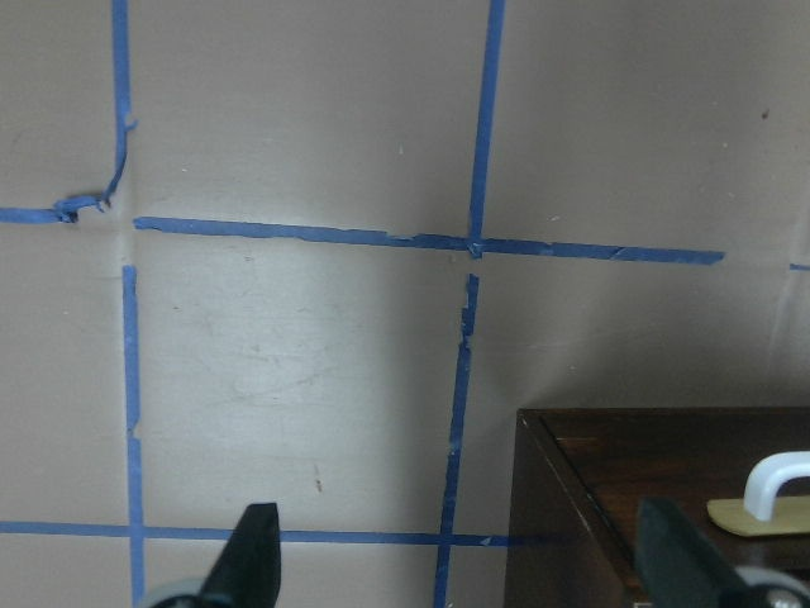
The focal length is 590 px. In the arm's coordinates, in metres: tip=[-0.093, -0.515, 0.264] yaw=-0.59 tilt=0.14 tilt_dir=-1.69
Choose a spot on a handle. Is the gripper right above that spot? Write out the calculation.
Handle: pixel (782, 468)
Where the gripper would land: (401, 301)
Gap right in the image ≈ 0.183 m
Gap up in the image ≈ -0.056 m
Image right, in the arm's axes = (cos(yaw), sin(yaw)) = (cos(-0.59), sin(-0.59)) = (0.831, -0.556)
Image up, in the arm's axes = (-sin(yaw), cos(yaw)) = (0.556, 0.831)
Move = gap right × image right + gap up × image up = 0.183 × (0.831, -0.556) + (-0.056) × (0.556, 0.831) = (0.121, -0.148) m
Target = tip + move = (-0.093, -0.515) + (0.121, -0.148) = (0.028, -0.663) m
Length of the move = √(0.121² + (-0.148)²) = 0.191 m
Lined up (within 0.02 m)? 0.191 ≥ 0.02, so no
